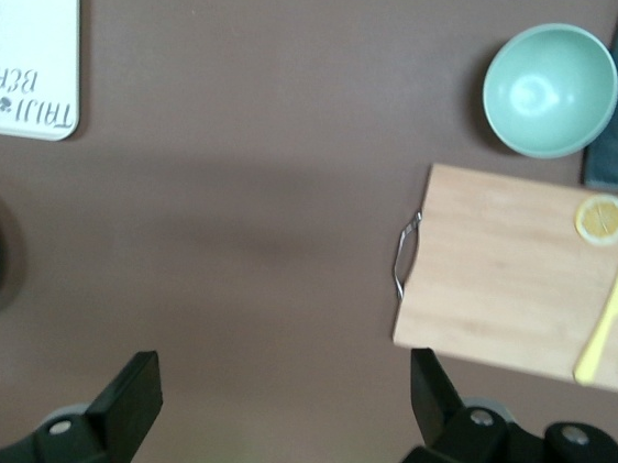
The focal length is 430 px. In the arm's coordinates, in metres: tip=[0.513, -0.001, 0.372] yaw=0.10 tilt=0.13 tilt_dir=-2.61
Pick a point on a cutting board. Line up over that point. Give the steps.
Cutting board: at (508, 289)
Going straight down, the gripper lands at: (339, 197)
Offset right in the image ≈ 0.208 m
Offset up in the image ≈ -0.112 m
Image right, in the arm's axes = (cos(yaw), sin(yaw)) = (cos(0.10), sin(0.10)) = (0.995, 0.100)
Image up, in the arm's axes = (-sin(yaw), cos(yaw)) = (-0.100, 0.995)
Move = offset right × image right + offset up × image up = 0.208 × (0.995, 0.100) + (-0.112) × (-0.100, 0.995) = (0.218, -0.091) m
New position = tip + move = (0.513, -0.001) + (0.218, -0.091) = (0.731, -0.092) m
Length of the move = √(0.218² + (-0.091)²) = 0.236 m
Lined up to begin with (within 0.02 m)? 0.236 ≥ 0.02, so no
